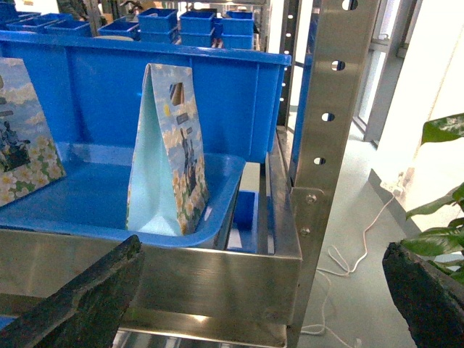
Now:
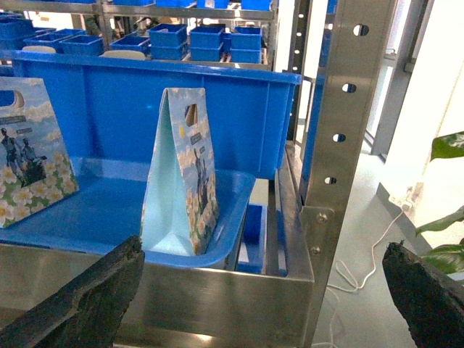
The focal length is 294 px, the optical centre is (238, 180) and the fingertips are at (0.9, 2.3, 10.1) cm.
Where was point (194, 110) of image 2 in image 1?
[180, 90]
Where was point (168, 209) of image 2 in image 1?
[155, 190]
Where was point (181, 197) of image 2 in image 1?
[167, 177]
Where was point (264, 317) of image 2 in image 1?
[254, 295]
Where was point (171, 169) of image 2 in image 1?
[156, 148]
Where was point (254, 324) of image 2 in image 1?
[245, 303]
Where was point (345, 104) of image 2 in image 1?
[334, 82]
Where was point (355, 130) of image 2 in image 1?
[344, 108]
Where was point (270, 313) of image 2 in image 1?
[260, 291]
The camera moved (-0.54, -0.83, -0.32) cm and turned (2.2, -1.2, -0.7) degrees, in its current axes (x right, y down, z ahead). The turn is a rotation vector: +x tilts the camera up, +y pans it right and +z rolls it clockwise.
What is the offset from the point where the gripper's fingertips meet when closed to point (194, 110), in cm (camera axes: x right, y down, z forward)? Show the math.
Same point in image 1: (180, 90)
Lens distortion: small
Without the rotation = (180, 90) rotated by (-2.2, 1.2, 0.7) degrees = (188, 102)
Disparity in y = 102 - 110 = -8 px, too small to triangulate
Estimated depth ≈ 28.6 cm
Right of the camera = (x - centre x) × depth / focal length = (194 - 238) × 28.6 / 294 = -4.3 cm
Down from the camera = (y - centre y) × depth / focal length = (110 - 180) × 28.6 / 294 = -6.8 cm
From the fingertips = (right, down, depth) - fingertips = (-4.3, -6.8, 28.6) - (0.9, 2.3, 10.1) = (-5.2, -9.1, 18.5) cm
Between the fingers? no
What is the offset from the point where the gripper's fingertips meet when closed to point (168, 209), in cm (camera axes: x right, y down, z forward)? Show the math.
Same point in image 1: (155, 190)
Lens distortion: small
Without the rotation = (155, 190) rotated by (-2.2, 1.2, 0.7) degrees = (161, 200)
Disparity in y = 200 - 209 = -9 px, too small to triangulate
Estimated depth ≈ 25.2 cm
Right of the camera = (x - centre x) × depth / focal length = (168 - 238) × 25.2 / 294 = -6.0 cm
Down from the camera = (y - centre y) × depth / focal length = (209 - 180) × 25.2 / 294 = 2.5 cm
From the fingertips = (right, down, depth) - fingertips = (-6.0, 2.5, 25.2) - (0.9, 2.3, 10.1) = (-6.9, 0.2, 15.1) cm
Between the fingers? no
